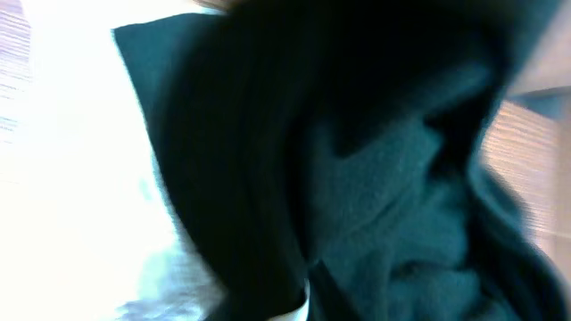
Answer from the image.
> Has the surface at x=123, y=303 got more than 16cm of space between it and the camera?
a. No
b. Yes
b
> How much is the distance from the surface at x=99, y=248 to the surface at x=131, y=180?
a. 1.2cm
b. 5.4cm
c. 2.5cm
b
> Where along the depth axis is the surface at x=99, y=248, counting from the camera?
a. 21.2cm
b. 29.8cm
a
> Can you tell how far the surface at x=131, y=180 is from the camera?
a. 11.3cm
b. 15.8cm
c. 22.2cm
c
